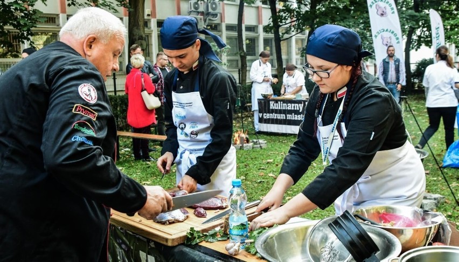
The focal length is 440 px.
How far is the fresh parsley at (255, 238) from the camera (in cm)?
209.6
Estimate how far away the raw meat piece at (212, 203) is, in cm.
272.3
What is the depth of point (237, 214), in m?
2.10
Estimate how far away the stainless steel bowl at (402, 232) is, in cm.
177.1
